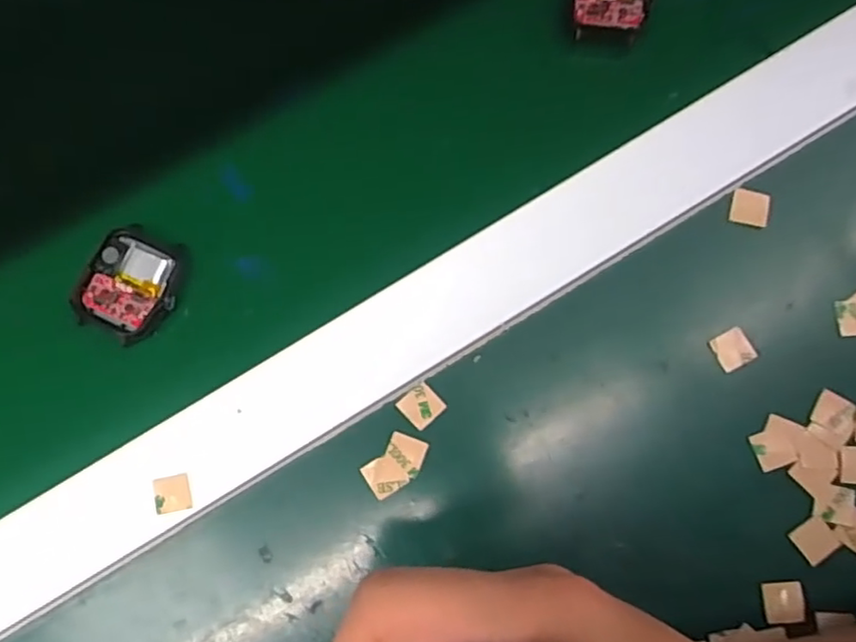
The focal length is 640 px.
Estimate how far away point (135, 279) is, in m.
0.269
